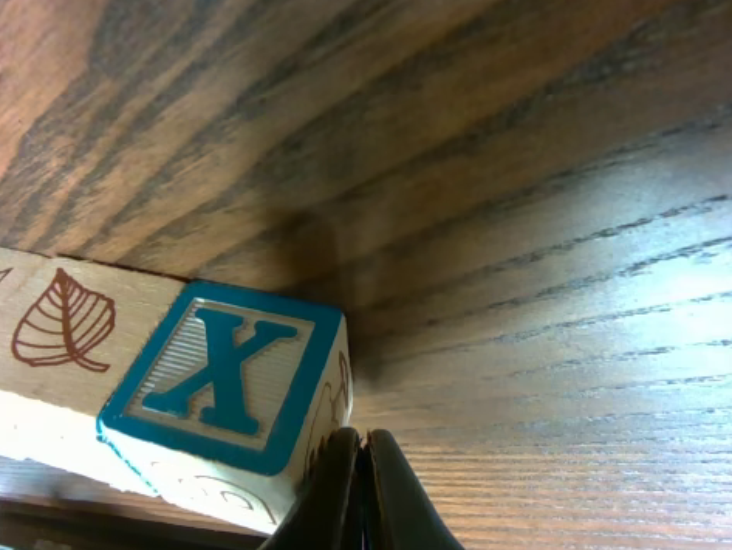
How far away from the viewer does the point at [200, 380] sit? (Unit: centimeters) 7.6 centimetres
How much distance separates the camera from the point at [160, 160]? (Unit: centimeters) 7.0 centimetres
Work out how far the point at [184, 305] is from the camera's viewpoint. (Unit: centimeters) 8.6 centimetres
